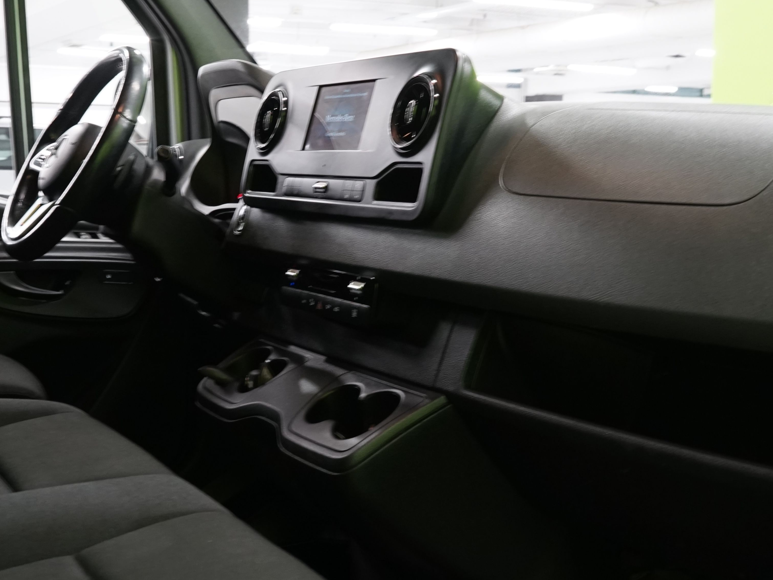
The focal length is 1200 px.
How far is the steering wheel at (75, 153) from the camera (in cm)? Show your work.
Endpoints: (144, 57), (8, 252)
Physical span ~ 38.4 cm
Span in the image = sqrt((144 - 8)**2 + (252 - 57)**2) = 238 px
Depth = focal length * physical span / span in the image = 1200 * 38.4 / 238 = 193.6 cm
